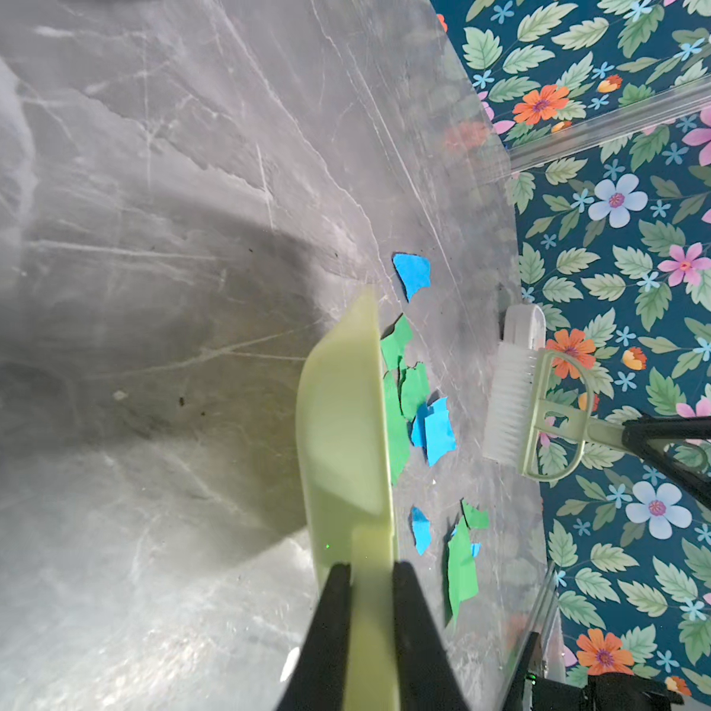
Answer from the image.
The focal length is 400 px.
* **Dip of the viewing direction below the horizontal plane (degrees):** 34°
